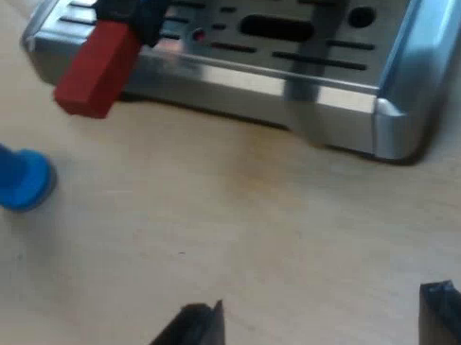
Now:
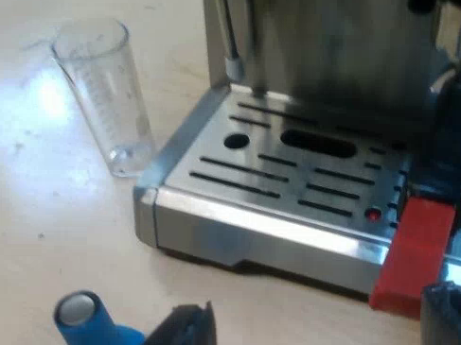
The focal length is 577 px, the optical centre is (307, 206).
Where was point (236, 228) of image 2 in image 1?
hidden
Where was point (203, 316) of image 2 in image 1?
on the gripper
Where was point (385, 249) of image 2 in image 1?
[204, 66]
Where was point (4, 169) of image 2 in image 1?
out of view
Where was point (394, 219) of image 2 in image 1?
[215, 39]
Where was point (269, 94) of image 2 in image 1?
out of view
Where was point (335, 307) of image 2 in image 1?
[195, 122]
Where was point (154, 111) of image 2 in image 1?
out of view
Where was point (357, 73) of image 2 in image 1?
out of view
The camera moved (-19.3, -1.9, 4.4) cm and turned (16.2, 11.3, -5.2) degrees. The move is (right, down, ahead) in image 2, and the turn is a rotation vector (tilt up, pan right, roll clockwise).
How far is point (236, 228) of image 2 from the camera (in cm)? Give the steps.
Match in image 1: hidden, so can't triangulate
Estimated depth: about 36.9 cm
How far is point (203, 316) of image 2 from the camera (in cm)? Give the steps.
Match in image 1: it moves with the camera, so can't triangulate
Estimated depth: about 10.8 cm
